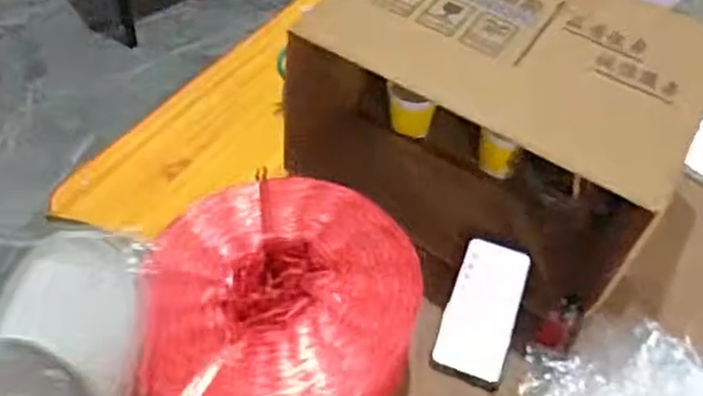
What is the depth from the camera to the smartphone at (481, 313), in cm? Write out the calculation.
Opposite edges: (501, 245), (465, 376)
Real size across the view ≈ 15.1 cm
Size in the image = √((501 − 465)² + (376 − 245)²) = 136 px
Focal length ≈ 720 px
Distance = focal length × real size ÷ size in the image = 720 × 15.1 ÷ 136 = 79.9 cm
